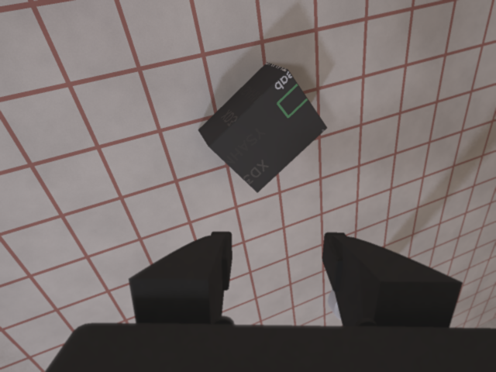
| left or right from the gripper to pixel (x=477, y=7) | right |
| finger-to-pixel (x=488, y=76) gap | 38 cm |
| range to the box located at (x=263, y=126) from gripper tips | 13 cm |
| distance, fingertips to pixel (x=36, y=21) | 21 cm |
